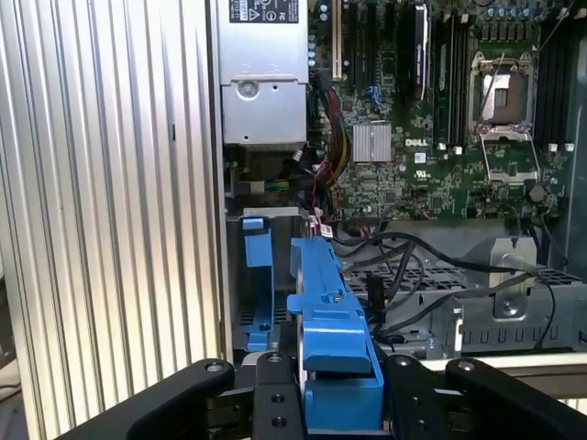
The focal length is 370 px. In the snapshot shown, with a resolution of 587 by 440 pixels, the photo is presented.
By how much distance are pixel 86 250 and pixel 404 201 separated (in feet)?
1.32

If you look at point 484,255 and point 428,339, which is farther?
point 484,255

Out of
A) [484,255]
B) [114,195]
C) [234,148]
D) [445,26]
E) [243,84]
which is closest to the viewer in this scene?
[243,84]

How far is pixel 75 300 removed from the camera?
0.46 m

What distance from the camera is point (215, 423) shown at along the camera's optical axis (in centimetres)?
10.2

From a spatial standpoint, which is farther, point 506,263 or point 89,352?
point 89,352

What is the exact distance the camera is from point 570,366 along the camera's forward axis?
321 mm

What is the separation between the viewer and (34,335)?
18.03 inches

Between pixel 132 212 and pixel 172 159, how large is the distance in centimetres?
8.4

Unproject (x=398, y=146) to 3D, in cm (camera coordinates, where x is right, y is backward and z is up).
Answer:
(12.6, -43.3, 9.4)

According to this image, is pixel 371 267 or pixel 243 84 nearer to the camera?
pixel 243 84

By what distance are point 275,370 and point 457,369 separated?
0.178 feet

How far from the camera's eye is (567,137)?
1.433ft

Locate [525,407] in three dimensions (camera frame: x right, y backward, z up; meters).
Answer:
(0.057, -0.088, -0.045)

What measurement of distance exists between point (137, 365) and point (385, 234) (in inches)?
14.09

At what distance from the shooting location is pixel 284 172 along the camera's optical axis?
39.8cm

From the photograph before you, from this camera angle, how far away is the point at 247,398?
103 mm

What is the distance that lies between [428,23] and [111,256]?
0.44 m

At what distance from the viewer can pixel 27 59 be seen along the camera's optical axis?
1.361 feet

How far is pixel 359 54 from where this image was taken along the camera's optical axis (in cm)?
41.5

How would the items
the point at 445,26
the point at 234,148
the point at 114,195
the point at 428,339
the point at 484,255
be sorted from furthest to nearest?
1. the point at 114,195
2. the point at 445,26
3. the point at 484,255
4. the point at 428,339
5. the point at 234,148

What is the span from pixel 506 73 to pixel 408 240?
0.748 ft

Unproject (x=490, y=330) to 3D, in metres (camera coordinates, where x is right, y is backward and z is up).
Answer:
(0.207, -0.379, -0.111)
